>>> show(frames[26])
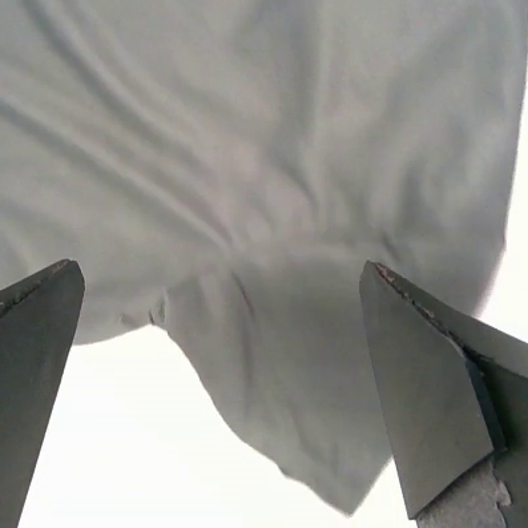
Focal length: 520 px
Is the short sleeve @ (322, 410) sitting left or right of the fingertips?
Right
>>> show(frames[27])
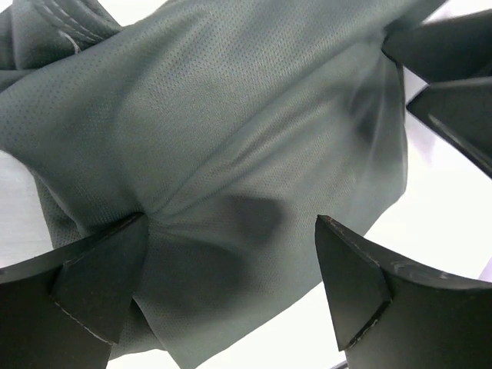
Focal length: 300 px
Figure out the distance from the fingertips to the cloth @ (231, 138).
Approximately 4.0 cm
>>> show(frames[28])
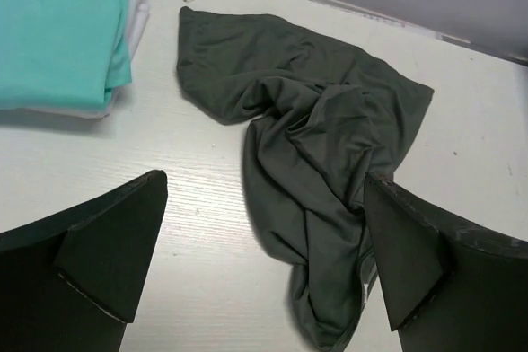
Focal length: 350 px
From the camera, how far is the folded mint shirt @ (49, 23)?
Approximately 35.5 cm
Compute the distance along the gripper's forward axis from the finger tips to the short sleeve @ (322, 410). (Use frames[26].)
Approximately 1.2 cm
